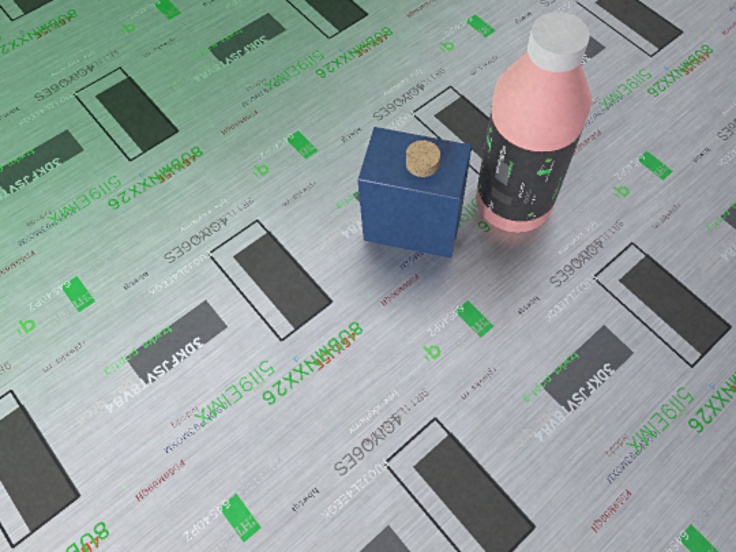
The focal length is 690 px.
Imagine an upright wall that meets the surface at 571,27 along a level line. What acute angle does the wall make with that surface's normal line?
0 deg
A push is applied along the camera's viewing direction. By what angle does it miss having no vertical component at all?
64 deg
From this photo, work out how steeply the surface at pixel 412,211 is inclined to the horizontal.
90 deg
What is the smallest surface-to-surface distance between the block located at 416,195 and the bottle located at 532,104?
1.1 cm
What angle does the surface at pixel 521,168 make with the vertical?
0 deg
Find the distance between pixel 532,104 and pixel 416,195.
8.7 cm
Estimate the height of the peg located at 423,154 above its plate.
0.9 cm
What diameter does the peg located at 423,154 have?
2.1 cm
